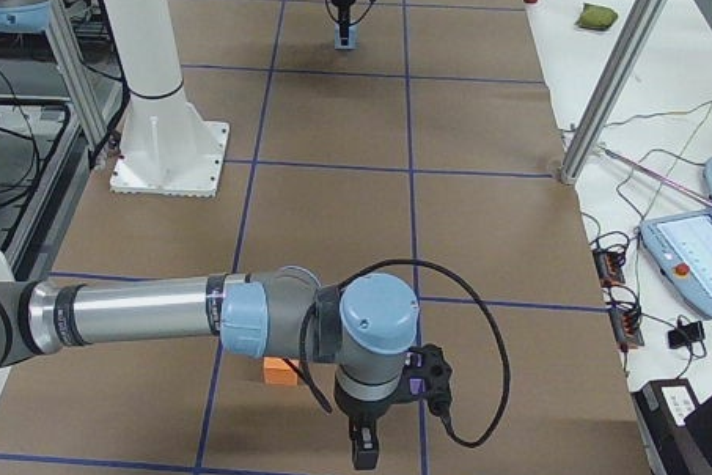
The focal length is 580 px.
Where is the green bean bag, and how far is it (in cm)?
(594, 16), 201.6 cm
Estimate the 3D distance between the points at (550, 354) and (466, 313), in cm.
18.3
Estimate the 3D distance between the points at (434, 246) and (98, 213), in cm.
78.8
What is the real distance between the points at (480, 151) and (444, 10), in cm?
69.1
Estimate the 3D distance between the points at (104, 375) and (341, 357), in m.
0.707
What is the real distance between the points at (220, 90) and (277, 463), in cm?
110.4
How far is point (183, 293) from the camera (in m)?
0.702
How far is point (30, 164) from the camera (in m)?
2.445
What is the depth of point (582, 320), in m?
1.202
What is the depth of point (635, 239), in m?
1.459
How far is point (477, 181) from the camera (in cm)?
144.5
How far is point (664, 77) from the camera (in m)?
1.869
